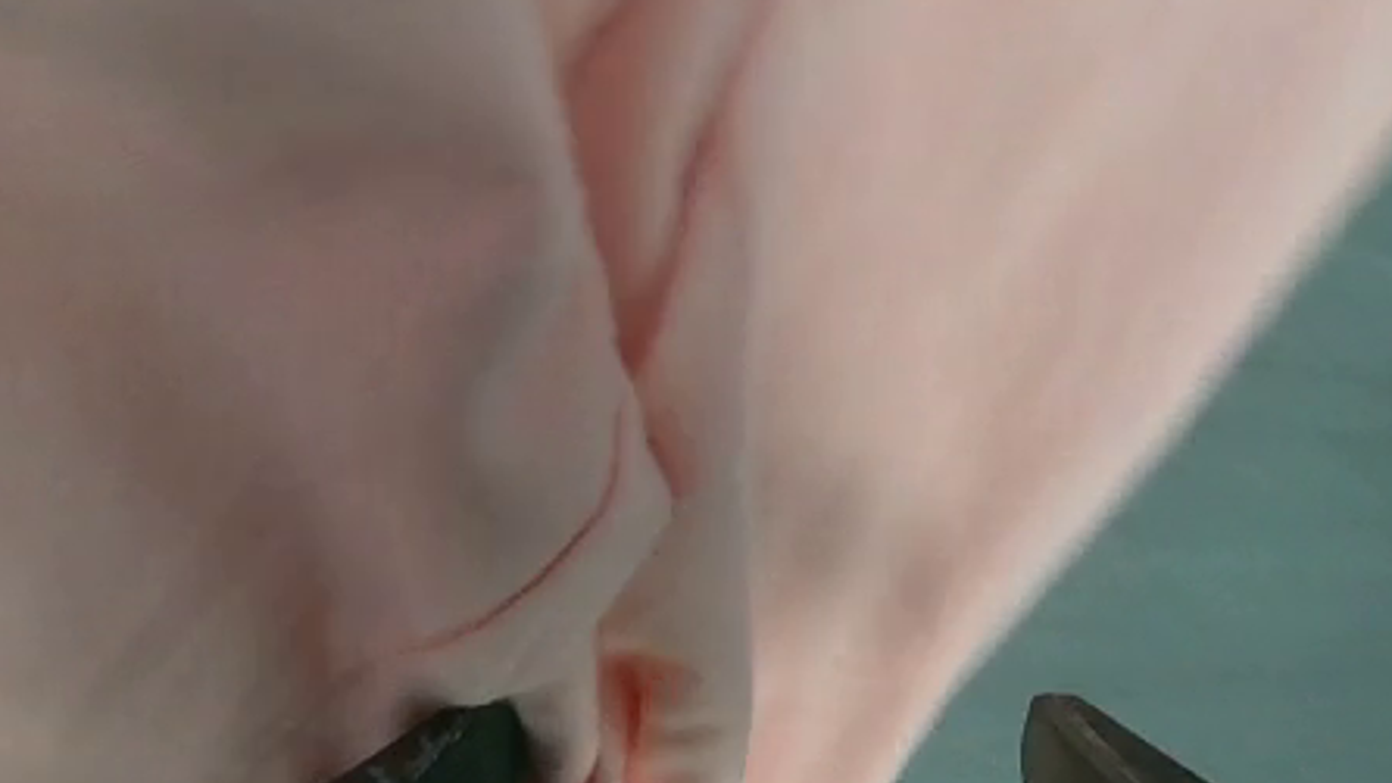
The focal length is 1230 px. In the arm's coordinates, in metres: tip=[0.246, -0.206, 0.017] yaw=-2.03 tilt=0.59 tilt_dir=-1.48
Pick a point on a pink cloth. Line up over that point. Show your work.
Pink cloth: pixel (613, 266)
Spot straight below the gripper: (730, 665)
Gap right in the image ≈ -0.009 m
Gap up in the image ≈ 0.052 m
Image right, in the arm's axes = (cos(yaw), sin(yaw)) = (cos(-2.03), sin(-2.03)) = (-0.443, -0.896)
Image up, in the arm's axes = (-sin(yaw), cos(yaw)) = (0.896, -0.443)
Move = gap right × image right + gap up × image up = -0.009 × (-0.443, -0.896) + 0.052 × (0.896, -0.443) = (0.051, -0.015) m
Goal = tip + move = (0.246, -0.206) + (0.051, -0.015) = (0.297, -0.221) m
Distance to move = √(0.051² + (-0.015)²) = 0.053 m
Already lined up (within 0.02 m)? 0.053 ≥ 0.02, so no
